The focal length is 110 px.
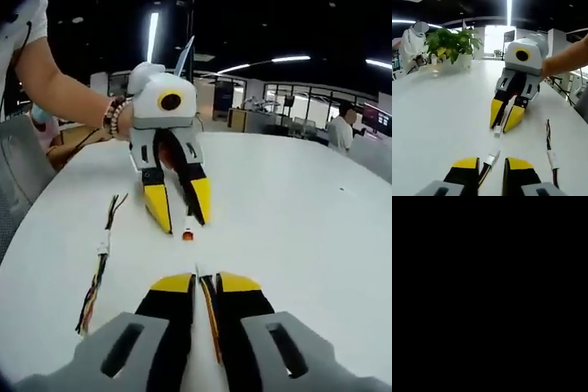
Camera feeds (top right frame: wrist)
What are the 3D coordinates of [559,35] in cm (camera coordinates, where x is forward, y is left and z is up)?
(345.6, -310.4, 299.2)

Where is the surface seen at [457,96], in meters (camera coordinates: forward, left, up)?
(0.299, 0.092, 0.005)

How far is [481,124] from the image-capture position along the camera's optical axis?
18.9 centimetres

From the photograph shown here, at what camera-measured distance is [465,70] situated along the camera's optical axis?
0.636 meters

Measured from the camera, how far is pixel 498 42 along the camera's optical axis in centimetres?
453.7

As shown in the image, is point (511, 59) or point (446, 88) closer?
point (511, 59)

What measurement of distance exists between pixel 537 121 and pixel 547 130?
0.106 feet

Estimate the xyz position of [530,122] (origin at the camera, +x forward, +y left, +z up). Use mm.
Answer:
(196, -80, -47)

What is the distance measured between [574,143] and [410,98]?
465 millimetres

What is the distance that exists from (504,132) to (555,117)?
137 mm

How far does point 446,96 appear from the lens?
299 mm

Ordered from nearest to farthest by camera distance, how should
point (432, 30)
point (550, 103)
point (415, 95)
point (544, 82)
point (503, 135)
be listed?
point (503, 135)
point (550, 103)
point (415, 95)
point (544, 82)
point (432, 30)

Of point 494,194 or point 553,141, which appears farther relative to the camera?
point 553,141

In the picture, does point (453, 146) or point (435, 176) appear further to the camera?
point (453, 146)

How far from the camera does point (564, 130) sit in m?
0.170

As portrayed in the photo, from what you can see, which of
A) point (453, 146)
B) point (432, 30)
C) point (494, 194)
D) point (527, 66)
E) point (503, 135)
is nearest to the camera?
point (494, 194)

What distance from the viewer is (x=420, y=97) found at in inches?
11.58

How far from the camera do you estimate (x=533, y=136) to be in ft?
0.523

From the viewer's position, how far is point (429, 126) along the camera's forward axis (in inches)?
6.78

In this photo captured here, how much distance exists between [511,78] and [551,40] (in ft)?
17.068

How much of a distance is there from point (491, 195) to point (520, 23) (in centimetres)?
572.3

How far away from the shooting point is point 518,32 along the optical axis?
4368mm

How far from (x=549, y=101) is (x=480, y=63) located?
98.8cm
